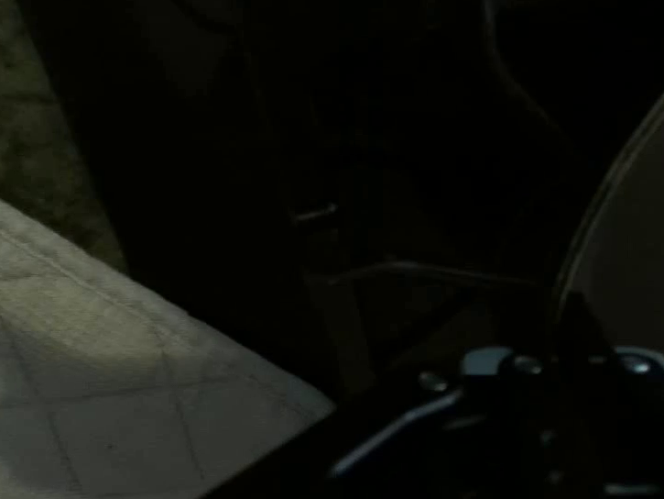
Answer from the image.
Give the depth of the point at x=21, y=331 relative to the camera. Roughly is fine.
The point at x=21, y=331 is at a depth of 10 inches.
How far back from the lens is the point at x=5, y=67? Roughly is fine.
The camera is separated from the point at x=5, y=67 by 9 inches.
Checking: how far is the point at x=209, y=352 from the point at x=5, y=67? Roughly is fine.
The vector from the point at x=209, y=352 to the point at x=5, y=67 has a length of 4 inches.
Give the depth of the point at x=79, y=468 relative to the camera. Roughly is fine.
In camera coordinates, the point at x=79, y=468 has a depth of 11 inches.
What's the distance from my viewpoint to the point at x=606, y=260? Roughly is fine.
The point at x=606, y=260 is at a depth of 6 inches.
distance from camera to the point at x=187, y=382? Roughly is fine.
The distance from the camera to the point at x=187, y=382 is 10 inches.
